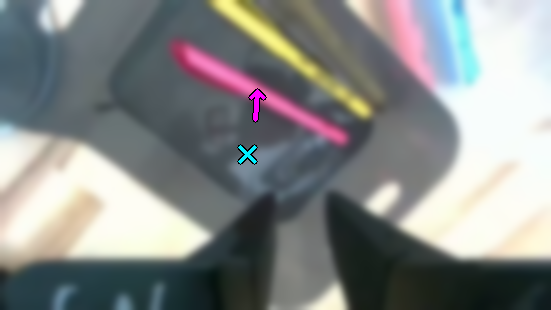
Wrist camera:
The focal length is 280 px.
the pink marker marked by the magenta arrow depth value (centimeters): 19
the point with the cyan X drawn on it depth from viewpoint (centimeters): 21
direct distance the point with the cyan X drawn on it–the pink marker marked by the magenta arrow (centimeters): 5
